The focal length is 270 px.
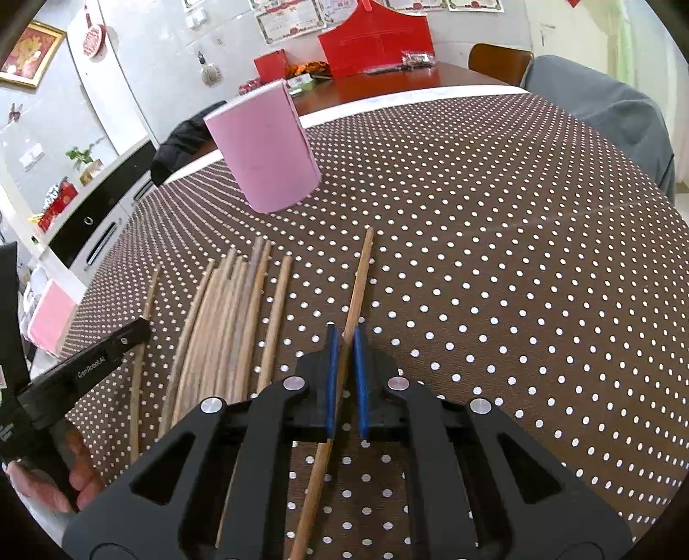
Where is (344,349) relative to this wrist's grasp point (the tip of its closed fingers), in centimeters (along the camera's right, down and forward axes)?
(-0.2, 0.6, 0.0)

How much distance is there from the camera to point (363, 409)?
0.071 m

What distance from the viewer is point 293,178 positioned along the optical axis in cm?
22.8

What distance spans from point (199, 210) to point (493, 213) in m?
0.332

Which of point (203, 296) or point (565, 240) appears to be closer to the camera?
point (565, 240)

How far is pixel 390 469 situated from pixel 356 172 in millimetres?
240

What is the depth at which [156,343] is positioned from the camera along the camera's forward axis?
0.172 metres

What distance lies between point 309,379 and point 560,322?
4.91 inches

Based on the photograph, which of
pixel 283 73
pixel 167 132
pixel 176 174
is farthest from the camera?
pixel 167 132

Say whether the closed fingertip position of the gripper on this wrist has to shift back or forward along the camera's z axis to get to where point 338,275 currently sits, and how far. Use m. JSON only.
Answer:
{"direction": "forward", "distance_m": 0.038}

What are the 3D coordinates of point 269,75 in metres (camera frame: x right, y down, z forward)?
(-0.310, -0.769, 0.845)

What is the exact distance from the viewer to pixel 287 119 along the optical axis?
0.199m

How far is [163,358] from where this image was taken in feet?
0.522

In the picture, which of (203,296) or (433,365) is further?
(203,296)

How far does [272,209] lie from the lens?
9.52 inches

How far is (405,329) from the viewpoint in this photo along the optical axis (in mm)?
130

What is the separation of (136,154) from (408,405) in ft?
5.271

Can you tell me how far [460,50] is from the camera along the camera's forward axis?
82.1 centimetres

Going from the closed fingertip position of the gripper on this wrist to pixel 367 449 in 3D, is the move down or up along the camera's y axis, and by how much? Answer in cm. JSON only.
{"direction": "down", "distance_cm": 4.3}

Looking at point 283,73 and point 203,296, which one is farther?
point 283,73

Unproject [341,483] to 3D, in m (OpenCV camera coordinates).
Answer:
(-0.002, 0.094, 0.085)

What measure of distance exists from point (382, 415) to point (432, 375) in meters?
0.052

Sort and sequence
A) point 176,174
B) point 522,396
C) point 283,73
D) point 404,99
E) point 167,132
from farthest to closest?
point 167,132 → point 283,73 → point 176,174 → point 404,99 → point 522,396

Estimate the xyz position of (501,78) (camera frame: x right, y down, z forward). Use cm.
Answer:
(50.6, -61.0, 59.6)

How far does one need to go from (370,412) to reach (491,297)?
0.094 metres

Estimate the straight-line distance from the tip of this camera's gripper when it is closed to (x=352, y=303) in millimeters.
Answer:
23

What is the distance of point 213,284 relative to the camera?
193mm
